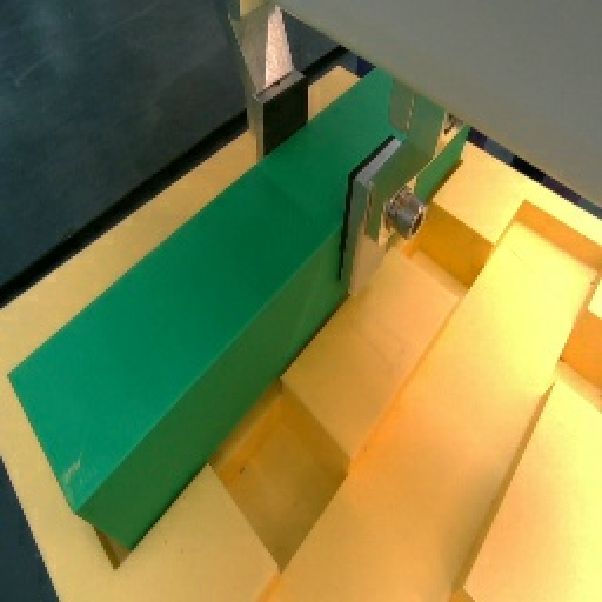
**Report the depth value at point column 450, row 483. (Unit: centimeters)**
Approx. 12.5 centimeters

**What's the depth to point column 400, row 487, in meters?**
Approx. 0.125 meters

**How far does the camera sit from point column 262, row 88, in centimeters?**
Approx. 12.6 centimeters

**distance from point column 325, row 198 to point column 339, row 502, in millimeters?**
Approx. 76 millimeters

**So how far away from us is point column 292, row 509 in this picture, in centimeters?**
Approx. 13.5 centimeters

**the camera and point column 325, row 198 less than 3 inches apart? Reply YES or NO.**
NO

